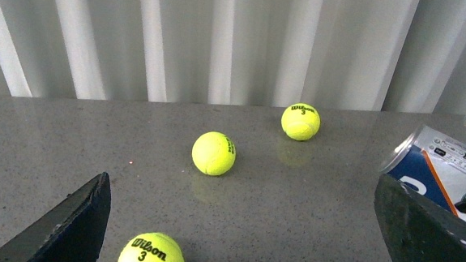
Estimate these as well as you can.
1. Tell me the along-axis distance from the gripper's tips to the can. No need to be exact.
14 centimeters
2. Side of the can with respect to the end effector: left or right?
right
